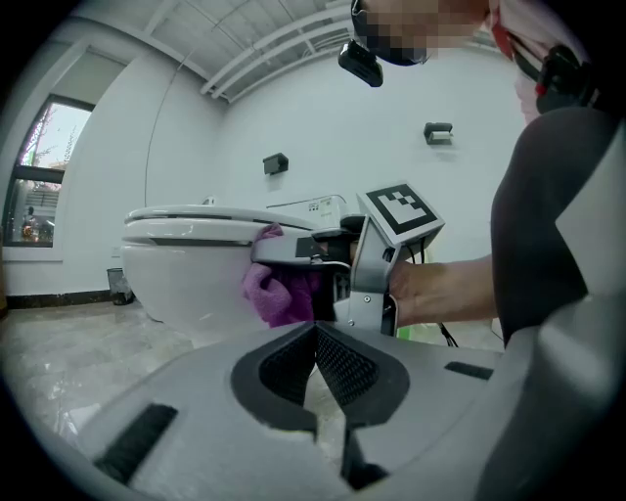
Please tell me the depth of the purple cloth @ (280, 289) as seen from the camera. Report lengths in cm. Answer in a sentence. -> The purple cloth @ (280, 289) is at a depth of 12.7 cm.
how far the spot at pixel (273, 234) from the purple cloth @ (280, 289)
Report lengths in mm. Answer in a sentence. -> The spot at pixel (273, 234) and the purple cloth @ (280, 289) are 83 mm apart.
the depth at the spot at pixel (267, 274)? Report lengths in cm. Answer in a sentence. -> Relative to the camera, the spot at pixel (267, 274) sits at a depth of 13.5 cm.
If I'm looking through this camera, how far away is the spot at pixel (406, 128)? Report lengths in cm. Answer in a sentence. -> The depth of the spot at pixel (406, 128) is 69.3 cm.
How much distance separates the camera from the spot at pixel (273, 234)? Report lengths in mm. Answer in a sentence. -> Measured from the camera, the spot at pixel (273, 234) is 185 mm away.
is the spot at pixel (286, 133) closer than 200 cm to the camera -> yes
